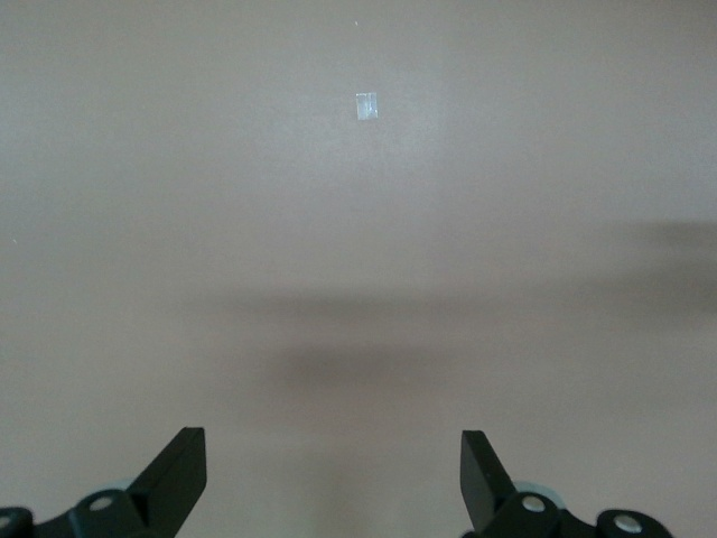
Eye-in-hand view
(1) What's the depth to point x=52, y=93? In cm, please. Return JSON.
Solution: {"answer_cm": 52.2}
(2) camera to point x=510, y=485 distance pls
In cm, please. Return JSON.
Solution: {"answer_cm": 11.5}
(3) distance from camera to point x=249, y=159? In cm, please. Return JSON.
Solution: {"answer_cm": 53.4}
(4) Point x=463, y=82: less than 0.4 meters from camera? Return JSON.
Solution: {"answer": false}
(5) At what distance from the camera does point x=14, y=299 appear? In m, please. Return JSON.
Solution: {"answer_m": 0.567}
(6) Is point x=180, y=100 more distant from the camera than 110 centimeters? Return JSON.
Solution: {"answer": false}
